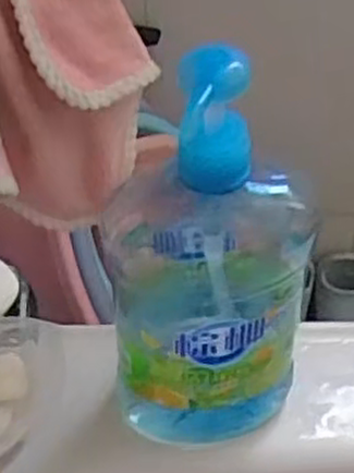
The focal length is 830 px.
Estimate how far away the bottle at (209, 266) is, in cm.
46.5
